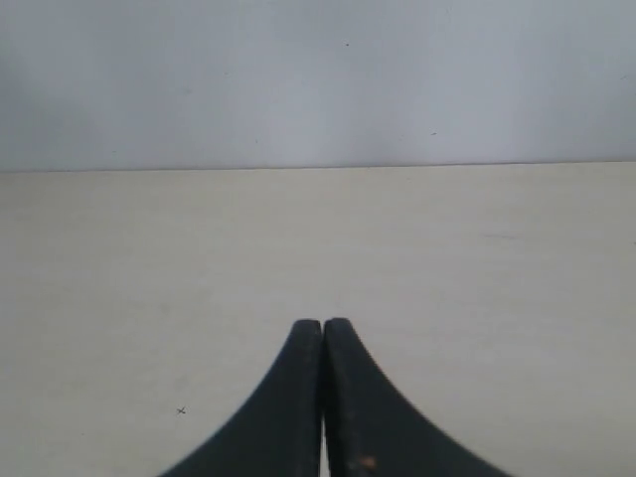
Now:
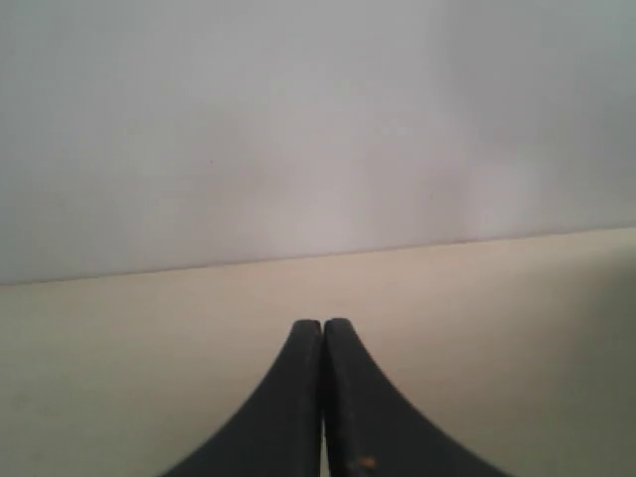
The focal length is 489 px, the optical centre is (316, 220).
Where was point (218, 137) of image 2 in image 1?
[358, 19]
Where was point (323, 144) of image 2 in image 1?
[495, 29]
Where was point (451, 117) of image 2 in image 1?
out of view
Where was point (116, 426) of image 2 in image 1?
[254, 359]
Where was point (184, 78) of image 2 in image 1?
out of view
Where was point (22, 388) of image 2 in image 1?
[162, 296]
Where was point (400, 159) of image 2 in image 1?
[602, 51]
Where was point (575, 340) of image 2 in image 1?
out of view
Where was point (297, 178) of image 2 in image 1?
[453, 73]
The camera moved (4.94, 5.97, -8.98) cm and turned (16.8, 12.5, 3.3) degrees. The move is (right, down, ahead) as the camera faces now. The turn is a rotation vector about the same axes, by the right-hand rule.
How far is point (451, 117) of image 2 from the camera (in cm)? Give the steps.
Match in image 1: out of view, so can't triangulate
Depth by eye: about 64.5 cm
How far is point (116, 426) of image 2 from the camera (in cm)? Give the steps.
Match in image 1: (254, 359)
Lens distortion: small
With the camera's turn undone = (254, 359) rotated by (-16.8, -12.5, -3.3) degrees = (136, 556)
Disparity in y = 556 - 426 = 130 px
Pixels from centre = 556 - 220 = 336 px
Depth = (focal length * move down - pixels from centre * move ahead) / disparity = (489 * 5.97 - 336 * (-8.98)) / 130 = (2919.33 - (-3017.28)) / 130 = 5936.61 / 130 = 45.7 cm
